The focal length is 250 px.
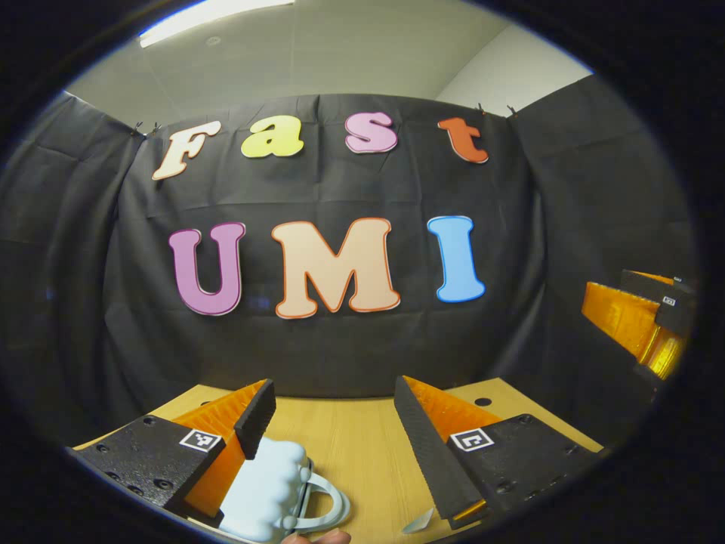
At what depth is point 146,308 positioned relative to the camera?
1.963 ft

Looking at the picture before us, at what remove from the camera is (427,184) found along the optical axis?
0.703 m

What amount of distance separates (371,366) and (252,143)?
898 mm

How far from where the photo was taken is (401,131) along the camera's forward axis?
0.714 meters

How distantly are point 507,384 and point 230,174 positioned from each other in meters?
1.166

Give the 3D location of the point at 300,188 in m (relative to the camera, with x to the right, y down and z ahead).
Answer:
(-0.175, -0.280, 0.655)

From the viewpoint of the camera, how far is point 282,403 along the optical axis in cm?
59.7

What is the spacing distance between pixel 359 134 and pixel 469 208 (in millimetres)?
460

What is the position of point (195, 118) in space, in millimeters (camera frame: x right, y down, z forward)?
(-676, -758, 631)

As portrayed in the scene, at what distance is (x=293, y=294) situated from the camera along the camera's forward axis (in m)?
0.625

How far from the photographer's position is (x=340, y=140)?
0.685m

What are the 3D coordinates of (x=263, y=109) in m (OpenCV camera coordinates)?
(-0.354, -0.713, 0.668)

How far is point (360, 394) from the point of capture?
64.7 centimetres

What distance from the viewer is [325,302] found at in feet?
2.076

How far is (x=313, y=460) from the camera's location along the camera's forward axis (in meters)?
0.353

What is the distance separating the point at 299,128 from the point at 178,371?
107.5 cm

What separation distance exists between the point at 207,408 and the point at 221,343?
0.675 meters

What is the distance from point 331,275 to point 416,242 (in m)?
0.264
